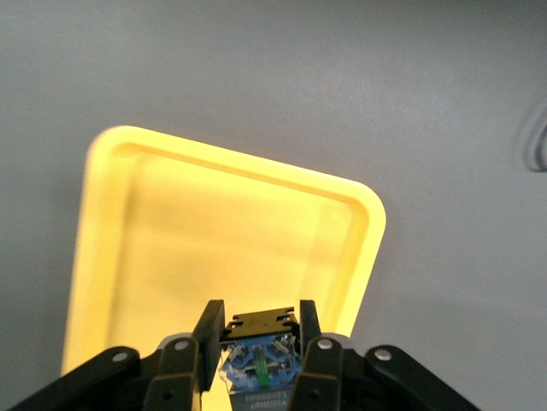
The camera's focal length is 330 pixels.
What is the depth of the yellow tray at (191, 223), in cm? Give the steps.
Real size ≈ 26.3 cm
Opposite edges: (77, 247), (367, 280)
Apparent size = sqrt((367 - 77)^2 + (280 - 247)^2) = 292 px
Distance = focal length * real size / apparent size = 330 * 26.3 / 292 = 29.7 cm
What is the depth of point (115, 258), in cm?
32.7
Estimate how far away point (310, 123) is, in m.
0.30
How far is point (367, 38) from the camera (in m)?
0.28
